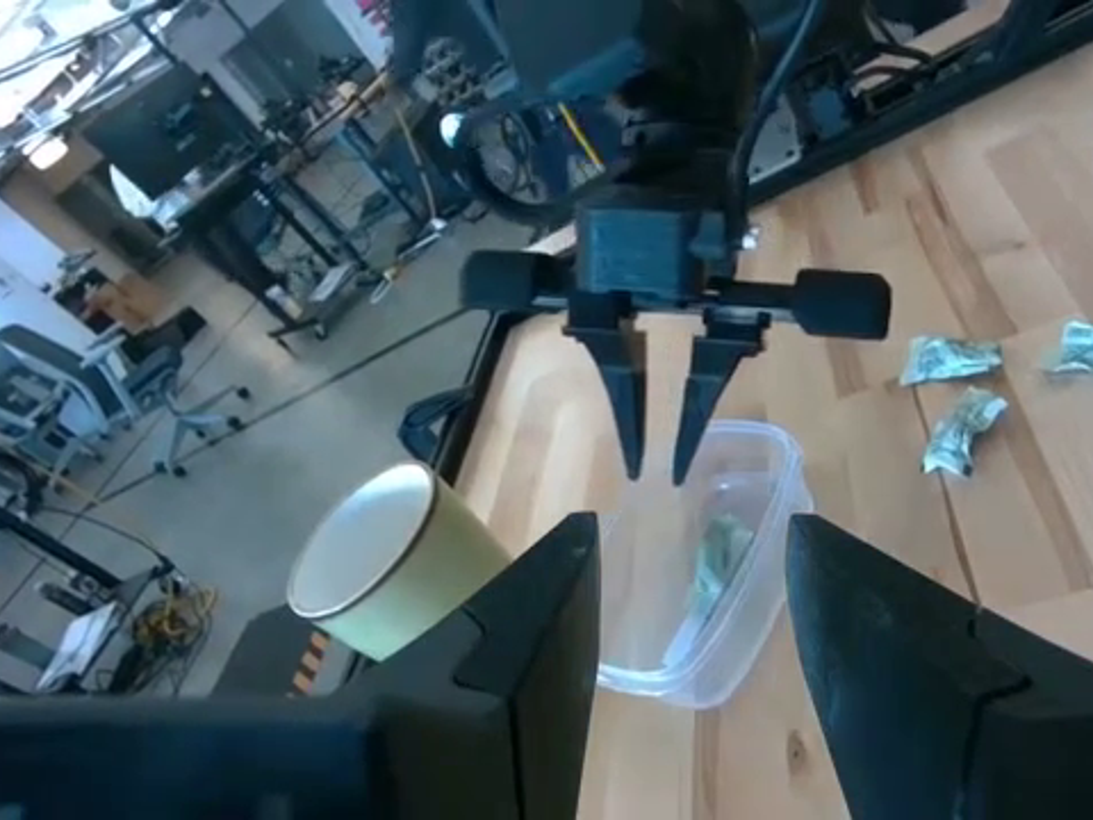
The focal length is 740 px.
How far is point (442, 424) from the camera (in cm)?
64.9
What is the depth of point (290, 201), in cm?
402.4
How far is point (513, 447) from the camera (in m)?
0.59
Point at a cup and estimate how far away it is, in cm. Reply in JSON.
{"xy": [401, 556], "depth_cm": 33.7}
